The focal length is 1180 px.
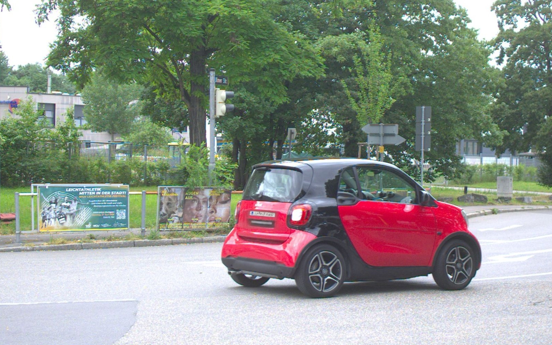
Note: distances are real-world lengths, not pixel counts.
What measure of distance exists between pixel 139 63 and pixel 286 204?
17.1 m

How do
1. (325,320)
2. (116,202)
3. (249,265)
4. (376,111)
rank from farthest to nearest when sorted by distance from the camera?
(376,111) > (116,202) > (249,265) > (325,320)

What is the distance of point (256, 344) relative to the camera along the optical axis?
31.3 feet

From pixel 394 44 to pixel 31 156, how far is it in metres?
15.1

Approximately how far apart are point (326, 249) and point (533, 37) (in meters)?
50.6

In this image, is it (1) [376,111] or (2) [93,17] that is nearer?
(2) [93,17]

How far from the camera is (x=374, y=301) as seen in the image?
41.5ft

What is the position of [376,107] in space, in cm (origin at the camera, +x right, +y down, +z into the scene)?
(367, -235, 4319)

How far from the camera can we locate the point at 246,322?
10.8m

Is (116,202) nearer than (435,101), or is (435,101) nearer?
(116,202)

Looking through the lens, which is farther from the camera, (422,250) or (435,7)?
(435,7)

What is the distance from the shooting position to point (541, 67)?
60.8 m

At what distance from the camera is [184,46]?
2955 centimetres

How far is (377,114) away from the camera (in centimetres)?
4315

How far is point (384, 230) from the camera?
13.0m

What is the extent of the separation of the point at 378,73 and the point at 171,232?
20.6 metres

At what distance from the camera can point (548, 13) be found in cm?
6367

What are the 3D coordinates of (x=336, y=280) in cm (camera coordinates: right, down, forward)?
(65, 116, 1278)

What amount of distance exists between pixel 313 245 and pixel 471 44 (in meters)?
37.9

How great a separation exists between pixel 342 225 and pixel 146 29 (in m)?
17.4

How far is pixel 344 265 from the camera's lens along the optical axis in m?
12.7

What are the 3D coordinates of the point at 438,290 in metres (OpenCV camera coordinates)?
(1.83, 1.32, 13.31)

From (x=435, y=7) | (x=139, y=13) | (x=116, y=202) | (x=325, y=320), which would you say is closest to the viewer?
(x=325, y=320)
